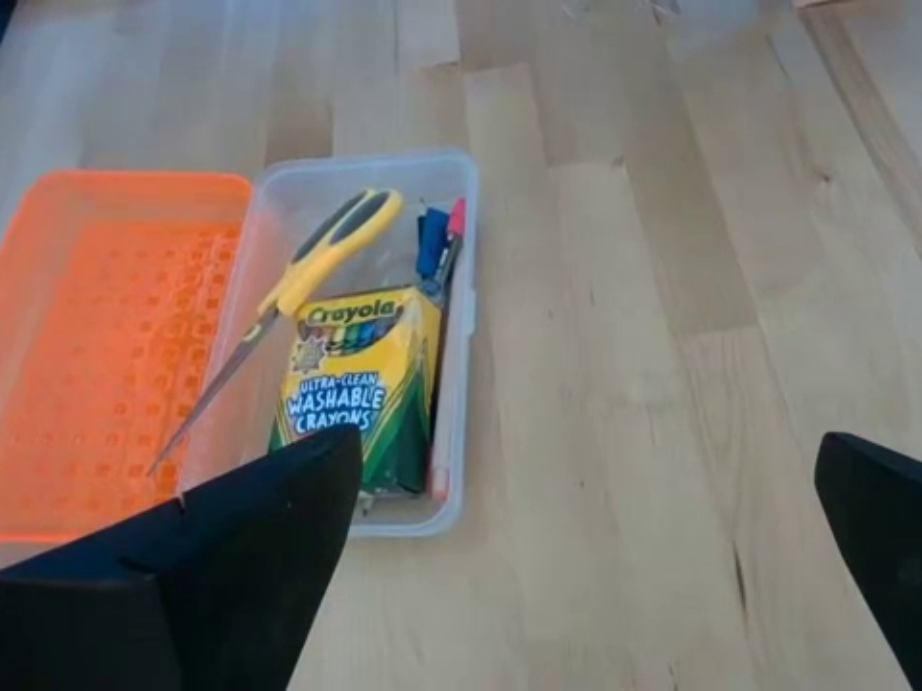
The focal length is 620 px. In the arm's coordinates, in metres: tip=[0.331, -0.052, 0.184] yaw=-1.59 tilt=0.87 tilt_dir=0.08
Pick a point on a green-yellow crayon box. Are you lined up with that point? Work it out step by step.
Green-yellow crayon box: pixel (358, 384)
Where the gripper would land if lowered straight down: (605, 605)
Gap right in the image ≈ -0.109 m
Gap up in the image ≈ 0.092 m
Image right, in the arm's axes = (cos(yaw), sin(yaw)) = (cos(-1.59), sin(-1.59)) = (-0.019, -1.000)
Image up, in the arm's axes = (-sin(yaw), cos(yaw)) = (1.000, -0.019)
Move = gap right × image right + gap up × image up = -0.109 × (-0.019, -1.000) + 0.092 × (1.000, -0.019) = (0.094, 0.107) m
Goal = tip + move = (0.331, -0.052) + (0.094, 0.107) = (0.425, 0.055) m
Length of the move = √(0.094² + 0.107²) = 0.142 m
Lined up (within 0.02 m)? 0.142 ≥ 0.02, so no
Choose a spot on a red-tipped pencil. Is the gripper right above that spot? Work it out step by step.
Red-tipped pencil: pixel (456, 217)
Where the gripper would land if lowered straight down: (605, 605)
Gap right in the image ≈ -0.073 m
Gap up in the image ≈ 0.203 m
Image right, in the arm's axes = (cos(yaw), sin(yaw)) = (cos(-1.59), sin(-1.59)) = (-0.019, -1.000)
Image up, in the arm's axes = (-sin(yaw), cos(yaw)) = (1.000, -0.019)
Move = gap right × image right + gap up × image up = -0.073 × (-0.019, -1.000) + 0.203 × (1.000, -0.019) = (0.204, 0.069) m
Goal = tip + move = (0.331, -0.052) + (0.204, 0.069) = (0.535, 0.017) m
Length of the move = √(0.204² + 0.069²) = 0.215 m
Lined up (within 0.02 m)? 0.215 ≥ 0.02, so no
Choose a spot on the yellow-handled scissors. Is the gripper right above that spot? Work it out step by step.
Yellow-handled scissors: pixel (308, 267)
Where the gripper would land if lowered straight down: (605, 605)
Gap right in the image ≈ -0.151 m
Gap up in the image ≈ 0.168 m
Image right, in the arm's axes = (cos(yaw), sin(yaw)) = (cos(-1.59), sin(-1.59)) = (-0.019, -1.000)
Image up, in the arm's axes = (-sin(yaw), cos(yaw)) = (1.000, -0.019)
Move = gap right × image right + gap up × image up = -0.151 × (-0.019, -1.000) + 0.168 × (1.000, -0.019) = (0.171, 0.148) m
Goal = tip + move = (0.331, -0.052) + (0.171, 0.148) = (0.502, 0.096) m
Length of the move = √(0.171² + 0.148²) = 0.226 m
Lined up (within 0.02 m)? 0.226 ≥ 0.02, so no
